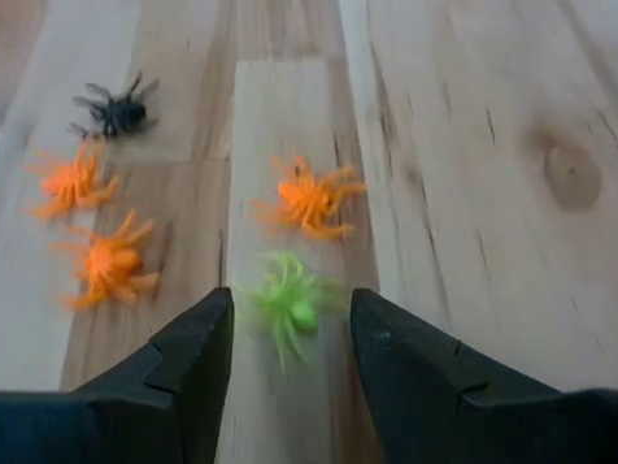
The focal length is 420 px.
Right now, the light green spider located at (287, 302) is 0.4 in from the gripper tips.
